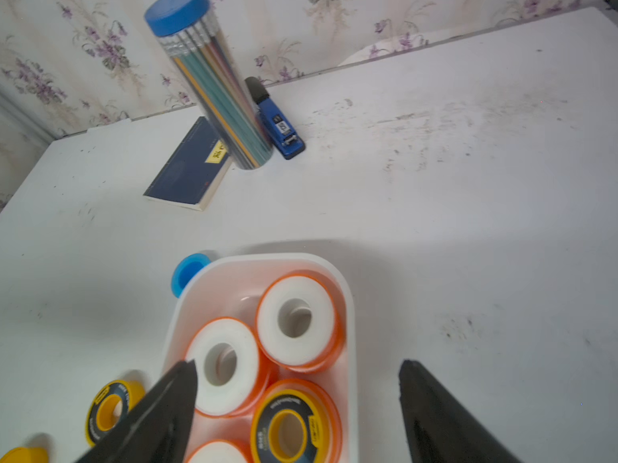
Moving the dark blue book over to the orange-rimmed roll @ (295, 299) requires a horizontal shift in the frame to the right.
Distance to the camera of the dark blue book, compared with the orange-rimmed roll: farther.
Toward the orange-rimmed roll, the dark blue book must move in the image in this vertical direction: down.
